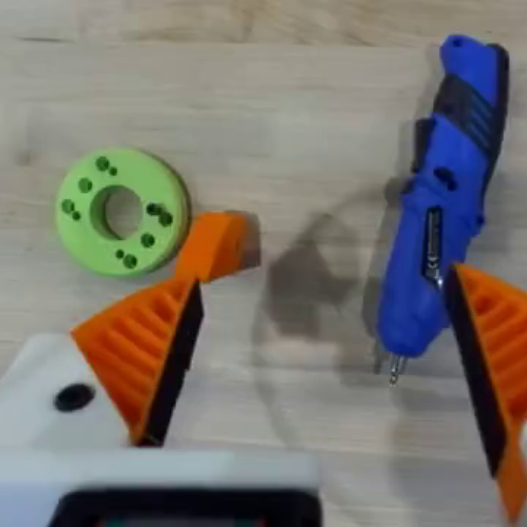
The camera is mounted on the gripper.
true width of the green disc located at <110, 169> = 9 cm.
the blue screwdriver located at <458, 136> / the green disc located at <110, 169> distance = 23 cm.
